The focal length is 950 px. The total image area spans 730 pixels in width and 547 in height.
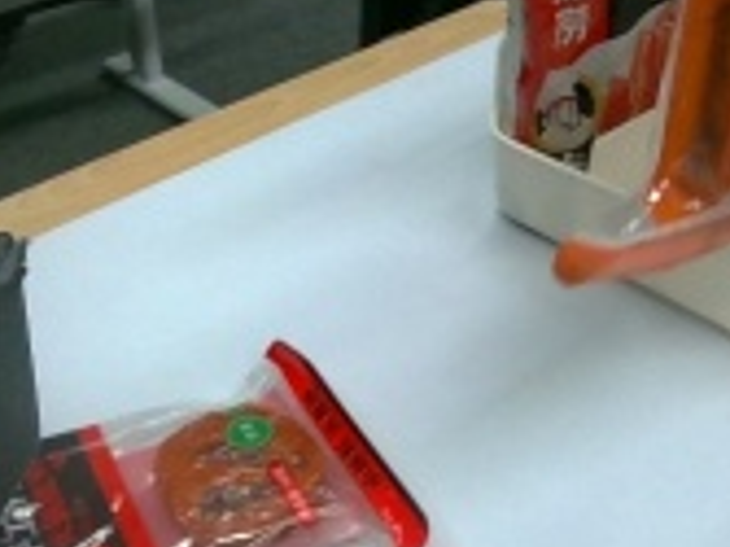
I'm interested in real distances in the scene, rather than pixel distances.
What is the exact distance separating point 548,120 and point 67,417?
0.831ft

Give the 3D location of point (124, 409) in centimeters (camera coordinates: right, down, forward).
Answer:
(-9.8, 5.5, 38.3)

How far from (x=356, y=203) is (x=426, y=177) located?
0.046 metres

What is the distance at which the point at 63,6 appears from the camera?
2.336 m

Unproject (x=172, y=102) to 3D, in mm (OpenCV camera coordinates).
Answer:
(-387, -342, 1930)

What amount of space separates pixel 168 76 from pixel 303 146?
5.056ft

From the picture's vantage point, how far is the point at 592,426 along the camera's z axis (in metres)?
0.376

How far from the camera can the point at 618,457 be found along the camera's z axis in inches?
14.31

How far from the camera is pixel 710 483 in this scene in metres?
0.353

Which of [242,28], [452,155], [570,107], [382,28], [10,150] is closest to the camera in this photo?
[570,107]

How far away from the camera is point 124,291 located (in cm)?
44.6

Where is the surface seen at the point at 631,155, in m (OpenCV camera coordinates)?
(0.128, -0.056, 0.462)

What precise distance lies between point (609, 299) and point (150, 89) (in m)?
1.676

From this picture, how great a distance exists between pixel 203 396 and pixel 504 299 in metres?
0.146

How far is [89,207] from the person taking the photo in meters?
0.515

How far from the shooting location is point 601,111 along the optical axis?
455 millimetres

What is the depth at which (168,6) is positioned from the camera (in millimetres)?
2363

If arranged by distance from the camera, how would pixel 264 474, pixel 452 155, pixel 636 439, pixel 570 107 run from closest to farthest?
pixel 264 474 < pixel 636 439 < pixel 570 107 < pixel 452 155

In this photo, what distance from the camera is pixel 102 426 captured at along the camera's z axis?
0.369 metres

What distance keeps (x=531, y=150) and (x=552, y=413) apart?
5.08 inches

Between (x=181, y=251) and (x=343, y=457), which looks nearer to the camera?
(x=343, y=457)

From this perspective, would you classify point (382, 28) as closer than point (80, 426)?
No

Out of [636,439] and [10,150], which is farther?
[10,150]
